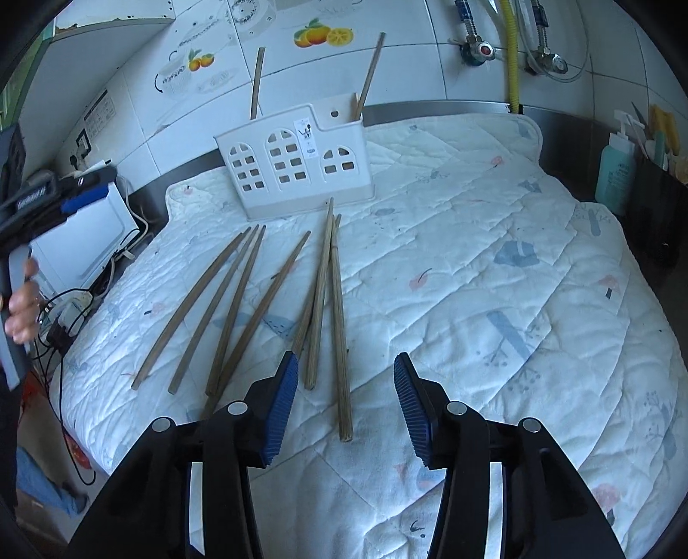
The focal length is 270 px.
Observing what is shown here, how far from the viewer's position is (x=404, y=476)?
0.106 meters

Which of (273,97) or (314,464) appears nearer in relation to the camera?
(314,464)

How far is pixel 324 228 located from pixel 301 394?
7.76 inches

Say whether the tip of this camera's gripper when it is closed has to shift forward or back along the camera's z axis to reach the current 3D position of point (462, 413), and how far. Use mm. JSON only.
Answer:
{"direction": "back", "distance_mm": 57}

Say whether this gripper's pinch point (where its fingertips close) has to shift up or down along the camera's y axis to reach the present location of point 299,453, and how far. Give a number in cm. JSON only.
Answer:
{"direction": "down", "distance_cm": 5.3}

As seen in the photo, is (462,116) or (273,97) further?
(273,97)

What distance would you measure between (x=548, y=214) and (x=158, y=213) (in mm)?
831

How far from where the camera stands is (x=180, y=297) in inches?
10.55

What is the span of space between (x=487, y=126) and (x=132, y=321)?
59.2cm

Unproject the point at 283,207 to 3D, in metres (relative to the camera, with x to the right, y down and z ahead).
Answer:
(-0.082, -0.116, 0.344)

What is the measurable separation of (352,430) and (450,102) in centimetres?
46.1

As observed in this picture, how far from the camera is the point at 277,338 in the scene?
19.4cm

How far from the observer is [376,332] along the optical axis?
17.7 centimetres

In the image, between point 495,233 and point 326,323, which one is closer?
point 326,323

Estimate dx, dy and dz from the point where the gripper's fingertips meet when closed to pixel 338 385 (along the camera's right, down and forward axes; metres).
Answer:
(-0.004, 0.019, 0.024)

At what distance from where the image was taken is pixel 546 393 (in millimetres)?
111

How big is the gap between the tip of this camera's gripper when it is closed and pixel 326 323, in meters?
0.066

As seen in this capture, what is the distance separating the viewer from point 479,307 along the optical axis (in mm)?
169

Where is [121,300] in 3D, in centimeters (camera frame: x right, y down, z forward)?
(-34.9, 1.3, 30.8)

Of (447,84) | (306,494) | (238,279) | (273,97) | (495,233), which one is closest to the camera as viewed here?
(306,494)

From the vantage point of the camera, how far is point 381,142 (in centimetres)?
38.3

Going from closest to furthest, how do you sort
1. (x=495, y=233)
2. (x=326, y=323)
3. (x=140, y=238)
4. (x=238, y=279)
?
(x=326, y=323) → (x=495, y=233) → (x=238, y=279) → (x=140, y=238)

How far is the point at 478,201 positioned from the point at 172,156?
2.086 ft

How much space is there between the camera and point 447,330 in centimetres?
16.3

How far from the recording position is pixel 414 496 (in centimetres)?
9.7

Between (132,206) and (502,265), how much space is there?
857mm

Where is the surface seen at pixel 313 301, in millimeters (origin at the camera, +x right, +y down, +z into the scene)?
(-23, 7, 210)
